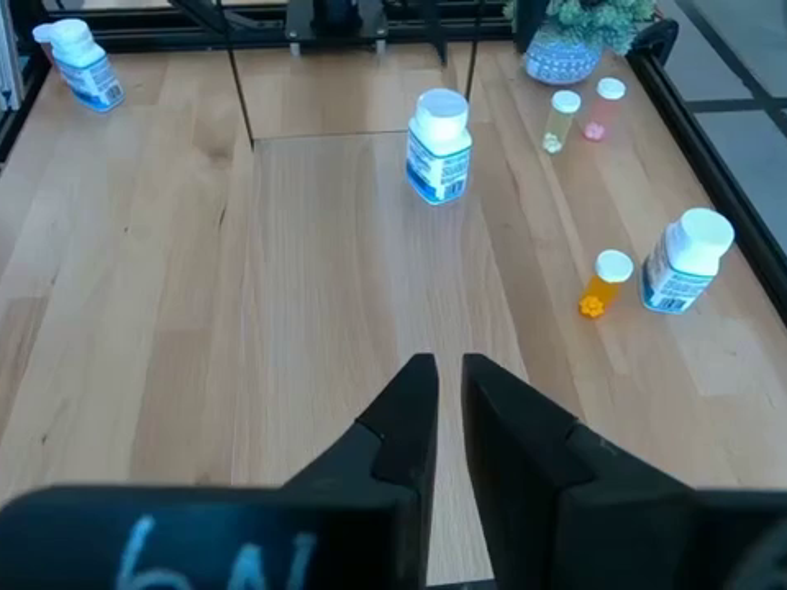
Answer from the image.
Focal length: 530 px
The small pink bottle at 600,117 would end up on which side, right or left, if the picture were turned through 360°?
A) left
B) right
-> B
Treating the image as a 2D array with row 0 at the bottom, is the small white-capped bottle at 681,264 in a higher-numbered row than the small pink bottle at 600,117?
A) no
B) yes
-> A
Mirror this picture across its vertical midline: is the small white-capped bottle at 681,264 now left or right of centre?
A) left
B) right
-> A
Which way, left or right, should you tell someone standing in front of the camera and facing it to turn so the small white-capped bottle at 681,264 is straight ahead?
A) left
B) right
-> A
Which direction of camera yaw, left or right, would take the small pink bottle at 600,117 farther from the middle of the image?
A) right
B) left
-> B
